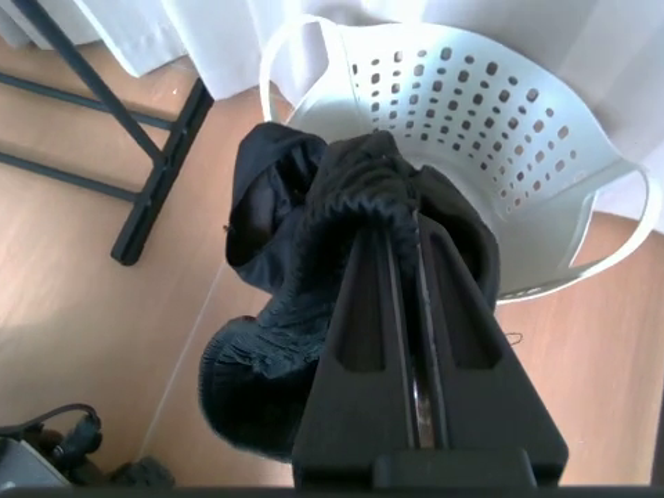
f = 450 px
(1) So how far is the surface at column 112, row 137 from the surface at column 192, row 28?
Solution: 309 mm
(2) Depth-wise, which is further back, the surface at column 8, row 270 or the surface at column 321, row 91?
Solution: The surface at column 8, row 270
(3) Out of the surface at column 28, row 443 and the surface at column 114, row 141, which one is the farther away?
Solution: The surface at column 114, row 141
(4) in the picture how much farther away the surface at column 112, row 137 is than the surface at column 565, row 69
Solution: 381 mm
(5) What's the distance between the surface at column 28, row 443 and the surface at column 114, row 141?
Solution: 587 mm
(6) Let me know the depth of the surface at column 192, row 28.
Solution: 753 mm
